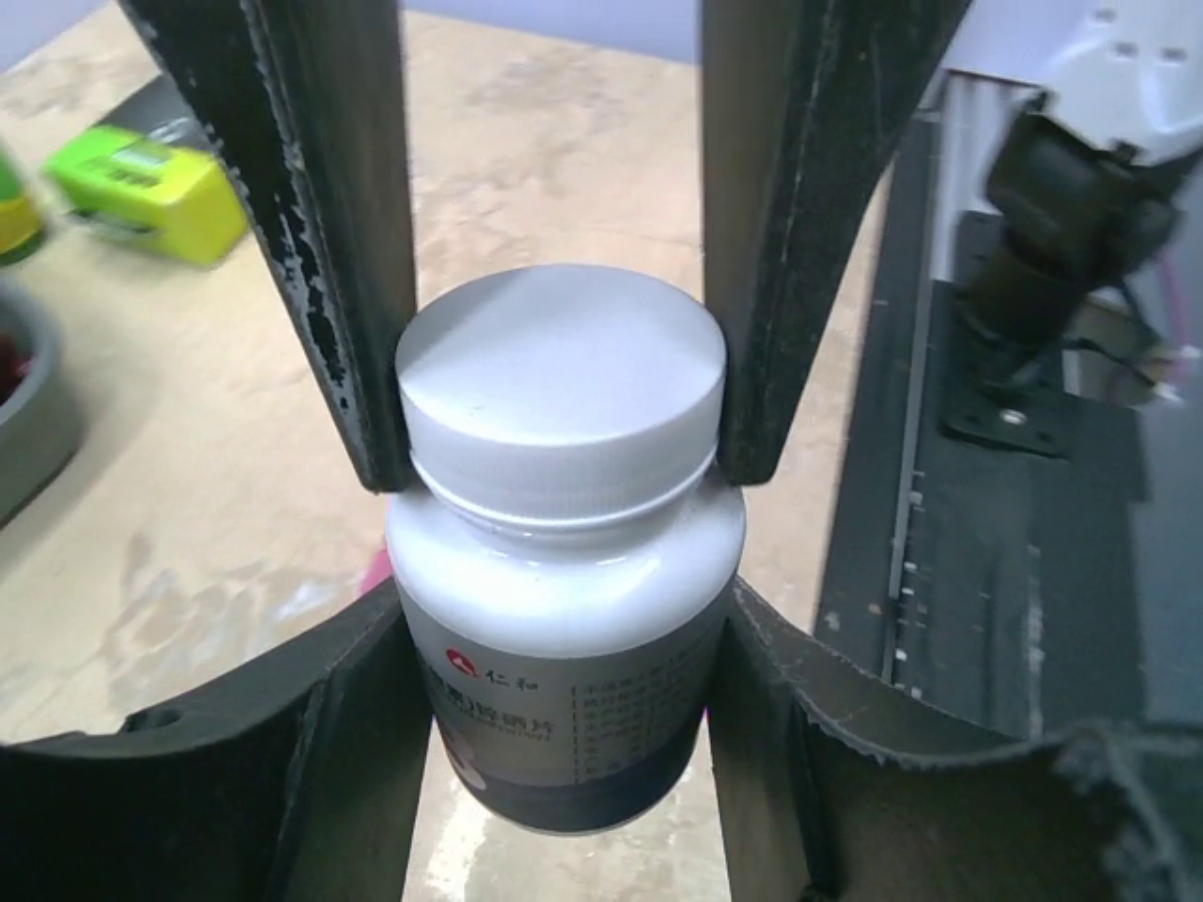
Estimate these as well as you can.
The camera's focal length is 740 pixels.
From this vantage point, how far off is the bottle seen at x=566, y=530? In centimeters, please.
Roughly 8.1 centimeters.
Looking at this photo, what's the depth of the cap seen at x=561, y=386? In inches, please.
Around 3.1 inches.
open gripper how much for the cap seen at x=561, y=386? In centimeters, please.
Something like 3.5 centimeters.
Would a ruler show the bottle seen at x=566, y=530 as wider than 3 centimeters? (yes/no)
yes
